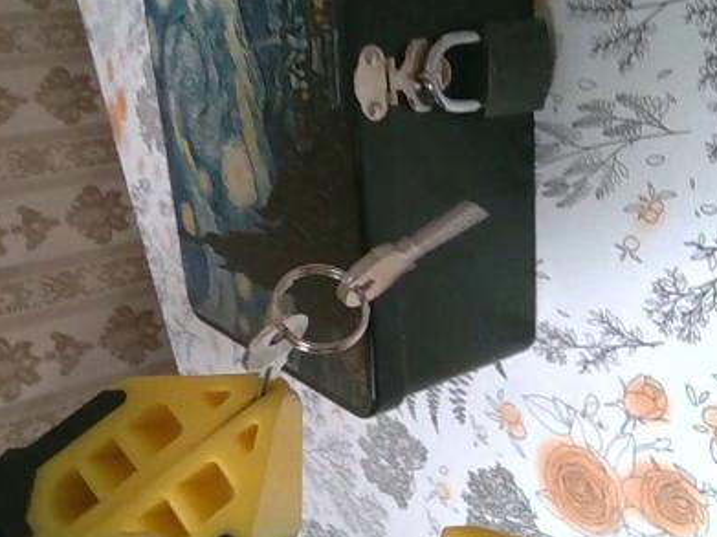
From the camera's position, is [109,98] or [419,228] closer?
[419,228]

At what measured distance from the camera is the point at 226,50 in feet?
0.958

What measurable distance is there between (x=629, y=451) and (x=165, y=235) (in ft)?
1.607

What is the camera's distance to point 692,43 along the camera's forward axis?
227mm

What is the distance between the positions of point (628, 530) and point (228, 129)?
0.231 m

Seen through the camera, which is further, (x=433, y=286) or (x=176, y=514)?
(x=433, y=286)

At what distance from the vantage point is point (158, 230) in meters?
0.678

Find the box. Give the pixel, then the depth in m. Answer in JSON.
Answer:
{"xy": [233, 13], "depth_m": 0.279}

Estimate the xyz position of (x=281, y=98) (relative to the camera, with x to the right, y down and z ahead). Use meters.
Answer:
(-0.029, -0.063, 0.264)

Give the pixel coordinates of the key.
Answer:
(413,252)

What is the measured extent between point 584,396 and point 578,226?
0.069 m

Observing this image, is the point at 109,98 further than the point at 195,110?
Yes

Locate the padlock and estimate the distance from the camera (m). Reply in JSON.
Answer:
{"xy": [518, 65], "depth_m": 0.254}

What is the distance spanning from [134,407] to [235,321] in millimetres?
188

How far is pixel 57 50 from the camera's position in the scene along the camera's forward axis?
2.618 ft

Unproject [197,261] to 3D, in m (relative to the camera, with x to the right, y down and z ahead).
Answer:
(-0.085, -0.004, 0.373)

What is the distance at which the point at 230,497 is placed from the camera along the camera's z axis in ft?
0.513

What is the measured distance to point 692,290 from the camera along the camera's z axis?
0.245 metres

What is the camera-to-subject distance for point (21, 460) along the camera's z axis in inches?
6.10

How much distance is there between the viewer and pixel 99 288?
2.545 ft
